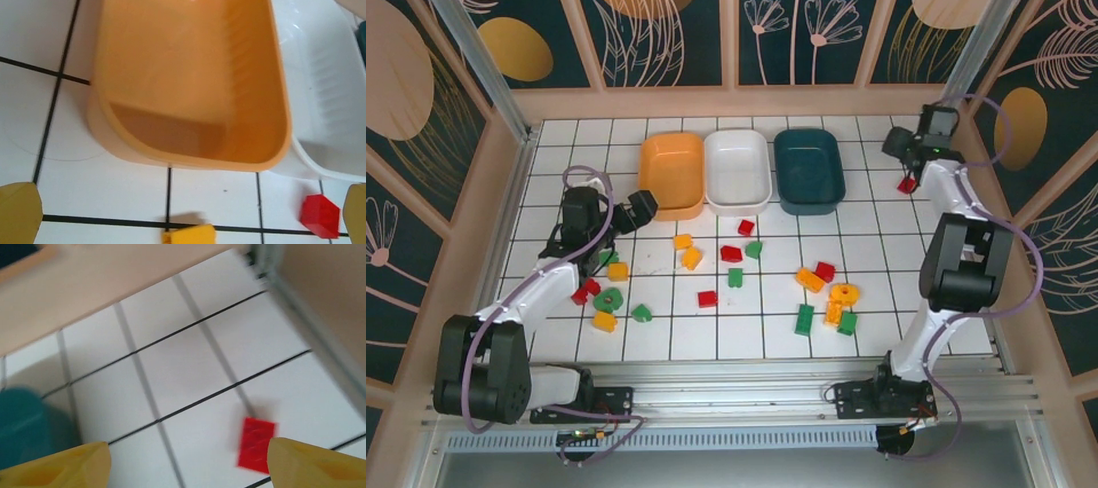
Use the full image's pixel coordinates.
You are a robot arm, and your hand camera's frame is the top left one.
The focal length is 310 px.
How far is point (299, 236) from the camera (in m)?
0.305
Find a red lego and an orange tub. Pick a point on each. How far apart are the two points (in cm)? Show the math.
Red lego: pixel (319, 215), depth ≈ 30.1 cm
Orange tub: pixel (189, 53), depth ≈ 31.2 cm
Offset across the image ≈ 20.4 cm
Depth offset = 31.2 - 30.1 = 1.1 cm
Total distance = sqrt(offset across the image^2 + depth offset^2) = sqrt(20.4^2 + 1.1^2) = 20.4 cm
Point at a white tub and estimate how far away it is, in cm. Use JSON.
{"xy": [330, 100], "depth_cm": 40.6}
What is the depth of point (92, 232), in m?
0.206
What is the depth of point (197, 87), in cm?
30.0
